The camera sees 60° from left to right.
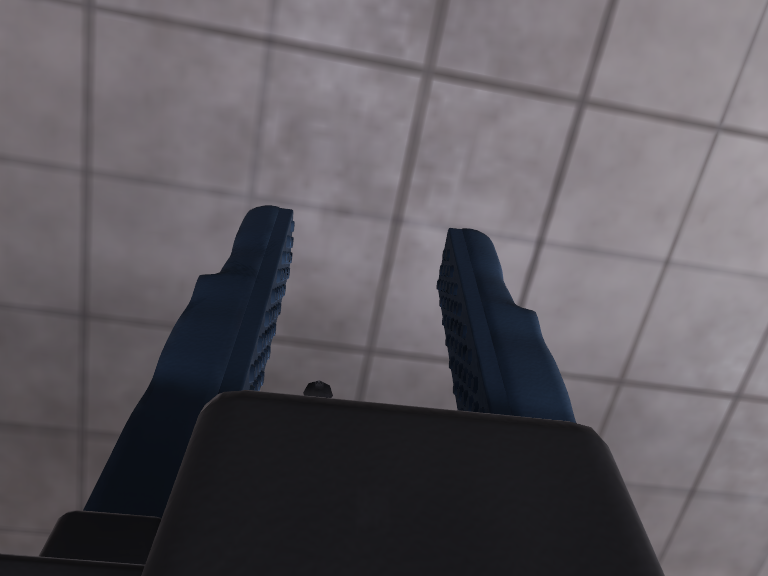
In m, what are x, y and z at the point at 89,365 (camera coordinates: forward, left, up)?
(0.950, 0.417, -0.110)

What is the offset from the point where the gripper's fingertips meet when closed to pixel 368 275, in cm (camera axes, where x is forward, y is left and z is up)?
(76.3, 1.7, 0.7)

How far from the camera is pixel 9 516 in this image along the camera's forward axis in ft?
3.43

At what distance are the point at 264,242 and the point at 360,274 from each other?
0.79m

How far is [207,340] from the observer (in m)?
0.11

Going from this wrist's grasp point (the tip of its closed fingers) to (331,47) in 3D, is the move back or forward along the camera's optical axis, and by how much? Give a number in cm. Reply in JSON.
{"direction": "forward", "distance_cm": 63.5}

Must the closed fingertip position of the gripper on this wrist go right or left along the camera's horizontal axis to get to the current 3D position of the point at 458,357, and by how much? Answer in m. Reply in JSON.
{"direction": "right", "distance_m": 0.019}

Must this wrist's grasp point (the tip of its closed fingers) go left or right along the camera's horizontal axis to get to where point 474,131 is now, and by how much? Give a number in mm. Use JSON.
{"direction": "right", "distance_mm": 120}

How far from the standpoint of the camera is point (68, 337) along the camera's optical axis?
36.60 inches

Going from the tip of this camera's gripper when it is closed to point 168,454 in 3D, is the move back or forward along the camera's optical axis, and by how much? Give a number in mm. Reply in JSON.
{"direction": "back", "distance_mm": 82}

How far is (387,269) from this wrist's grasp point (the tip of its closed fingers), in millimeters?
762

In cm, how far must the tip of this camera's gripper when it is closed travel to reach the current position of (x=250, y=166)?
72.0

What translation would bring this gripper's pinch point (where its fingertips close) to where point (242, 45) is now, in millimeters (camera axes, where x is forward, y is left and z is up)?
(625, 163, 277)

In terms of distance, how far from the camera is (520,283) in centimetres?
95.8

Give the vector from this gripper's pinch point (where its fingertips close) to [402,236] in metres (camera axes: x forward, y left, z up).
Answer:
(0.744, -0.029, 0.060)

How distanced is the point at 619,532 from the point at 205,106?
0.84 m

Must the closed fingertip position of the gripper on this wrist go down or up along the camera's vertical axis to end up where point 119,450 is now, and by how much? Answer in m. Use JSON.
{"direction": "down", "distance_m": 0.031}

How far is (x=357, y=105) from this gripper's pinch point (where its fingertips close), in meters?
0.70

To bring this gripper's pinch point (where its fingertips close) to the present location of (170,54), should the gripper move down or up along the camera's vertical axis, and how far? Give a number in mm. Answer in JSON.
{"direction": "up", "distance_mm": 265}

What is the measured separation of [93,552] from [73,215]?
880 millimetres
